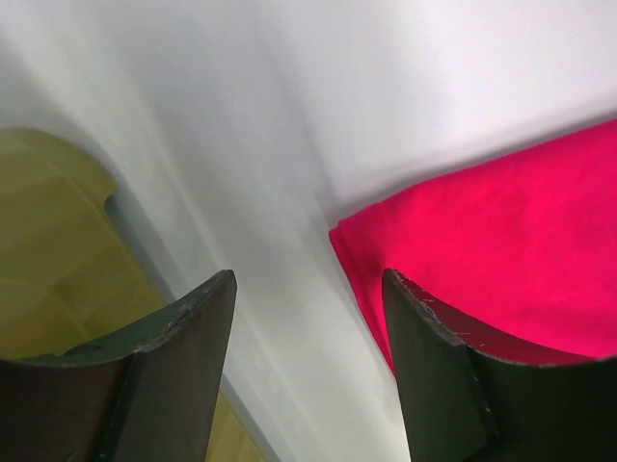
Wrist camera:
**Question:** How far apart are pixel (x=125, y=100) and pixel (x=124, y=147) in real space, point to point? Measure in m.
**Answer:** ~0.02 metres

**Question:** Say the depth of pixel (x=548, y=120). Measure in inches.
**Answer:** ~5 inches

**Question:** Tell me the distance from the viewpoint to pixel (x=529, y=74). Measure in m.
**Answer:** ~0.13 metres

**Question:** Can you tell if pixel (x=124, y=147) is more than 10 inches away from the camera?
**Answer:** no

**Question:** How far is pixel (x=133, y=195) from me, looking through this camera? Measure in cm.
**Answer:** ~18 centimetres

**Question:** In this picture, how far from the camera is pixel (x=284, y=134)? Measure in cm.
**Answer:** ~16 centimetres

